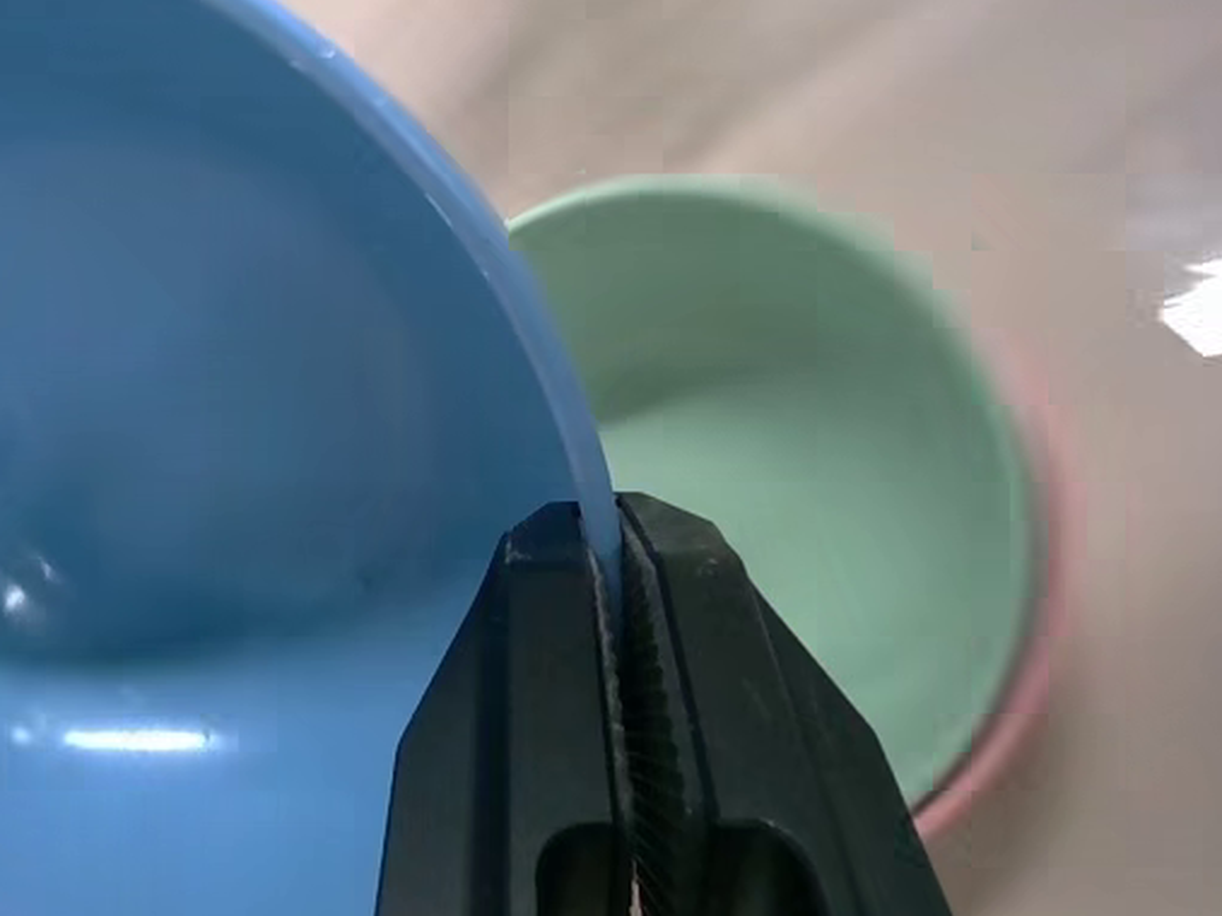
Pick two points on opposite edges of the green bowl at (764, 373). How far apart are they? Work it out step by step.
Actual size ≈ 12.1 cm
Edges: (593, 188), (1021, 652)
Size in pixels = √((1021 − 593)² + (652 − 188)²) = 631 px
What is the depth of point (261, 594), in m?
0.145
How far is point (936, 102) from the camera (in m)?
0.235
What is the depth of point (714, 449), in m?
0.236
